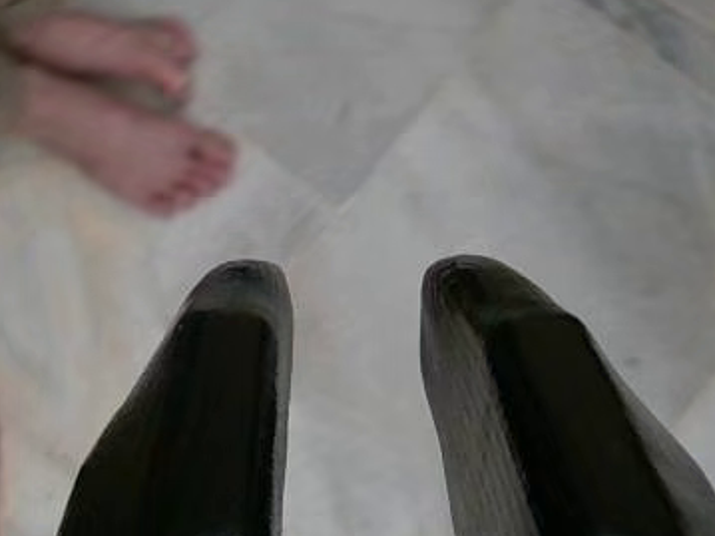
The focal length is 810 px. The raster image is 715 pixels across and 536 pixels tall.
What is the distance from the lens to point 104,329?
72.9cm

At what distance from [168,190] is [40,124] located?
0.128 metres

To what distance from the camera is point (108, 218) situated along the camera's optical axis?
74.5 cm

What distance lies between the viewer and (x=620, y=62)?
720mm

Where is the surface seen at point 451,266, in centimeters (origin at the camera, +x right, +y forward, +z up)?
(1.1, 9.7, 0.0)

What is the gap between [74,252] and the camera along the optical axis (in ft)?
2.447

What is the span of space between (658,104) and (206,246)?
16.30 inches

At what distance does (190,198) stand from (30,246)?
16.9cm

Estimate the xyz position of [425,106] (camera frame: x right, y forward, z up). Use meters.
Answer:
(0.060, 0.727, 0.146)

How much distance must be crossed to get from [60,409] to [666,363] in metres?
0.523

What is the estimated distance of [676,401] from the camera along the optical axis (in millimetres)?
663

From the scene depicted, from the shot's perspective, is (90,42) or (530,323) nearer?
(530,323)

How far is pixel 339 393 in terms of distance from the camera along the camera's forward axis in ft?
2.254

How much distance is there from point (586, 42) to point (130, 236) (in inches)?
17.75

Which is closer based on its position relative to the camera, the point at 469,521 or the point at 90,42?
the point at 469,521

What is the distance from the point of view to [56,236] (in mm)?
751

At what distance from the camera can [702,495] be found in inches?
2.59

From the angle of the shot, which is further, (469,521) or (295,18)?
(295,18)

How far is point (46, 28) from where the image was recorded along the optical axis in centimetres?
68.8

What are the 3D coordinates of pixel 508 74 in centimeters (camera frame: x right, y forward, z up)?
(13.5, 72.7, 17.4)

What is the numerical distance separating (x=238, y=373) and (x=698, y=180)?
68.9 cm
